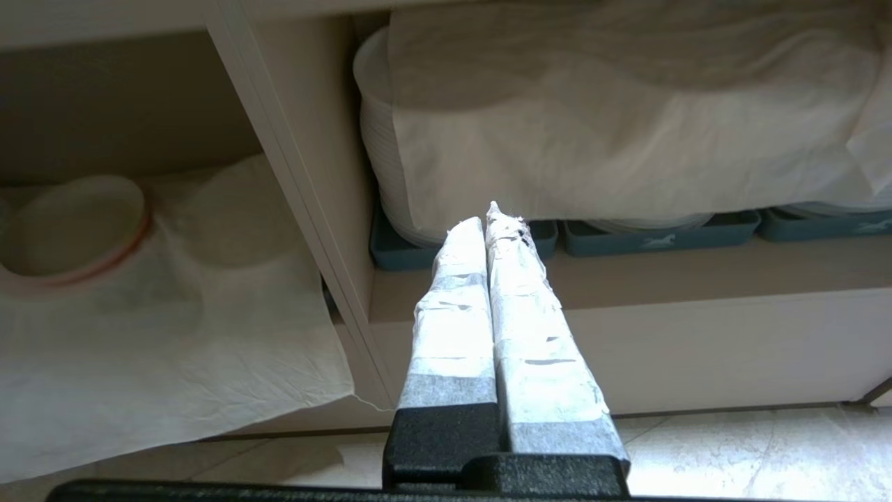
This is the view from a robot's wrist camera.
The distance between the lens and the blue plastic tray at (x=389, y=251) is 606 mm.
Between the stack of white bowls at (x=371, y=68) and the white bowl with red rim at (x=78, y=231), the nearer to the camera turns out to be the stack of white bowls.
